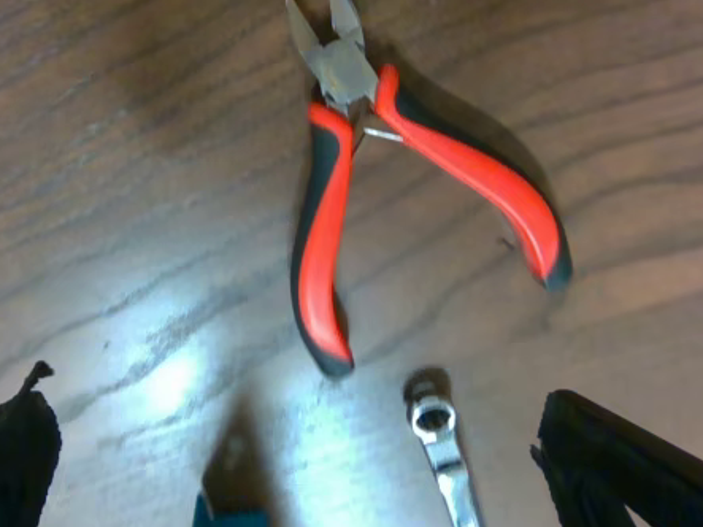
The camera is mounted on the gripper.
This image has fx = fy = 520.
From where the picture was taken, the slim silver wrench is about 0.17m away.
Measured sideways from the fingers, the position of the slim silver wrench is 0.05m right.
